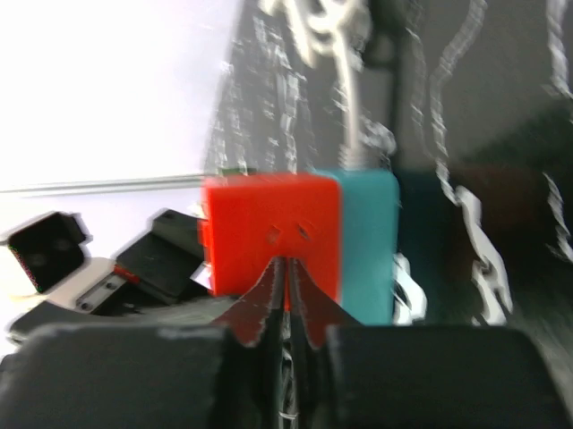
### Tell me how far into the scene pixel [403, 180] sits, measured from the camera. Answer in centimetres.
16.9 centimetres

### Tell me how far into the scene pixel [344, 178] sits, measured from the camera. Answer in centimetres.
16.4 centimetres

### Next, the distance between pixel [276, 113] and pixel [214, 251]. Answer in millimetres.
228 millimetres

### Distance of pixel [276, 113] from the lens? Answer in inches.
13.5 inches

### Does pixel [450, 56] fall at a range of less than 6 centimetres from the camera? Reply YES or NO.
NO

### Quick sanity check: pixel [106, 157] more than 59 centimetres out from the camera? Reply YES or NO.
YES

